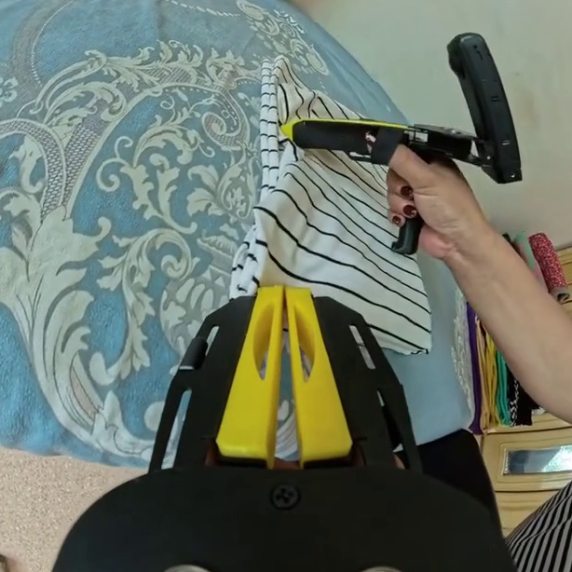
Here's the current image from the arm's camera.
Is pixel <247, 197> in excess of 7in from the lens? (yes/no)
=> Yes.
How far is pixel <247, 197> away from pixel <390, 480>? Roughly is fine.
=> It's about 11in.
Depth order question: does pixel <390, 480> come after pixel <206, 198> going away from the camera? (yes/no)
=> No.
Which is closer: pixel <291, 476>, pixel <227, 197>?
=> Looks like pixel <291, 476>.
